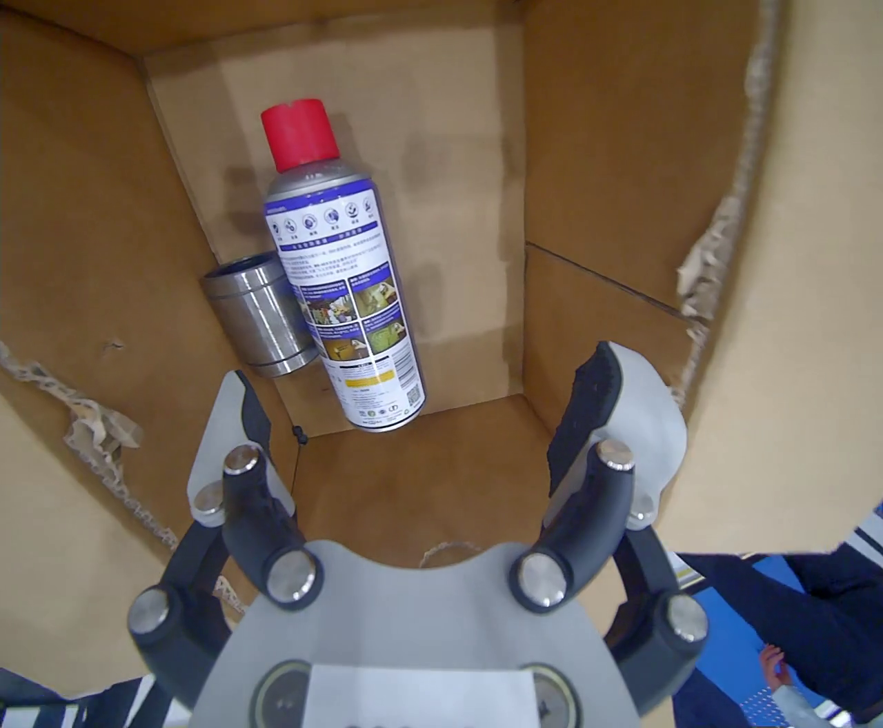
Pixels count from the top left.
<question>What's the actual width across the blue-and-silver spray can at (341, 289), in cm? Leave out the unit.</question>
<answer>5.9</answer>
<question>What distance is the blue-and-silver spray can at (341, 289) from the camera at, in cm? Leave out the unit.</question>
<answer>17.6</answer>
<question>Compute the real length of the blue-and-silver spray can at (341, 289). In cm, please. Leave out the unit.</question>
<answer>19.3</answer>
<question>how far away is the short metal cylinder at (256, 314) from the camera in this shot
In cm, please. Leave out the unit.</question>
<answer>19.3</answer>
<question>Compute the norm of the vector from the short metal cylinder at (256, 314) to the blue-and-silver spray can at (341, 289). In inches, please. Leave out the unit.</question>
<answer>2.3</answer>
